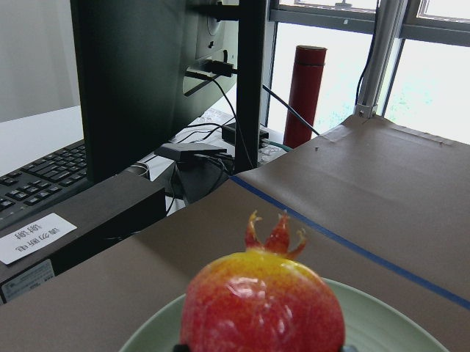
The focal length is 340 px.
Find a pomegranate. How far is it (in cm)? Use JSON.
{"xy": [263, 301], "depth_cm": 13.4}
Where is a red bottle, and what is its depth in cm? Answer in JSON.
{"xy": [305, 95], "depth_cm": 68.6}
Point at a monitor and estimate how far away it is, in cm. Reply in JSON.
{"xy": [147, 73], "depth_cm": 38.5}
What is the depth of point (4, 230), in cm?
38.9
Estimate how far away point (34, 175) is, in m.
0.583
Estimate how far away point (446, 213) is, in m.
0.409
